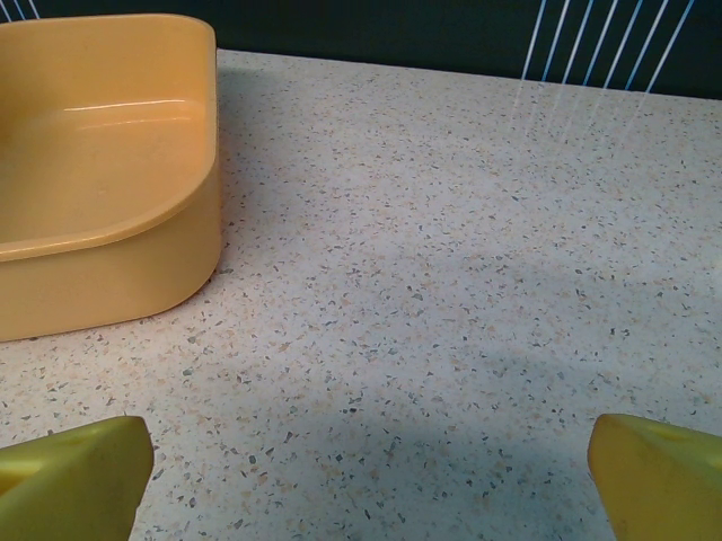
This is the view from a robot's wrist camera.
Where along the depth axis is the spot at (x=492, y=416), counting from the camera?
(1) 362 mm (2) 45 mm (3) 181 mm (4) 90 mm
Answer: 3
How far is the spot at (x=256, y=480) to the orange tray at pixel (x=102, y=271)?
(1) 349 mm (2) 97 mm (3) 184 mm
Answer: 2
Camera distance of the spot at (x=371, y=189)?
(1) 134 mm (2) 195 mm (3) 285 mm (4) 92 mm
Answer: 3
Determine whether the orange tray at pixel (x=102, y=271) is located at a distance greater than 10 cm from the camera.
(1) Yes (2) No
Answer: 1
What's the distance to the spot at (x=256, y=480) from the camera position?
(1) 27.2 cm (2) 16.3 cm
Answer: 2
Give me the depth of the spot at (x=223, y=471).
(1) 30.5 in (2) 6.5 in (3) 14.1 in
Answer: 2
